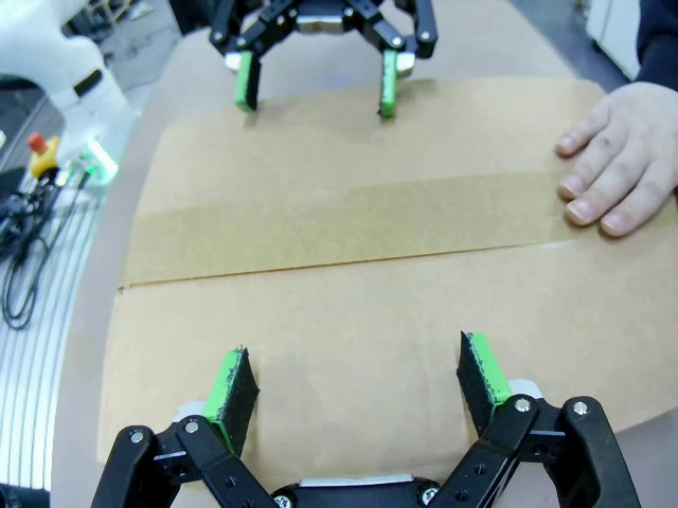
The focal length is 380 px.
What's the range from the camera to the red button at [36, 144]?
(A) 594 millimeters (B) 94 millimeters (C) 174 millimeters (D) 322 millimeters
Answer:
A
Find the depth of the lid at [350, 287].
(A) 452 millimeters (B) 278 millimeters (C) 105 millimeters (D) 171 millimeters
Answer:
D
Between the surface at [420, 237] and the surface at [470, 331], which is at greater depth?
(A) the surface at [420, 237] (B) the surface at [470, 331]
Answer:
A
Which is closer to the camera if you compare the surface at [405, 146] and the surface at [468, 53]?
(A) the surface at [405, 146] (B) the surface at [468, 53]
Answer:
A
